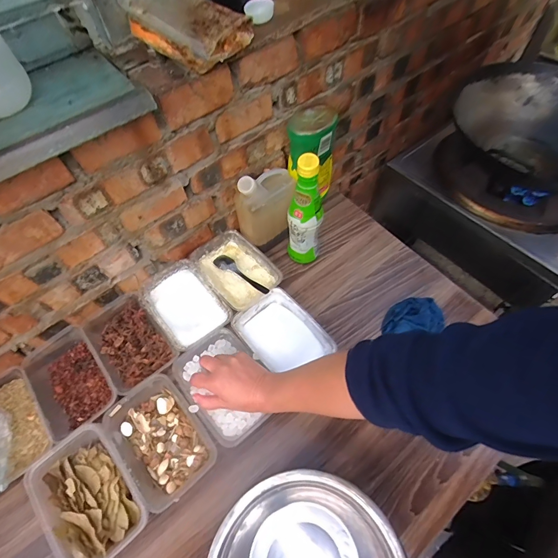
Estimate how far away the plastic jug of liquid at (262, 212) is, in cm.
66.3
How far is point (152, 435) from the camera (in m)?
0.516
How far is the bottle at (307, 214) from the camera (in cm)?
62.6
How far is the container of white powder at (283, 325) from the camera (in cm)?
61.5
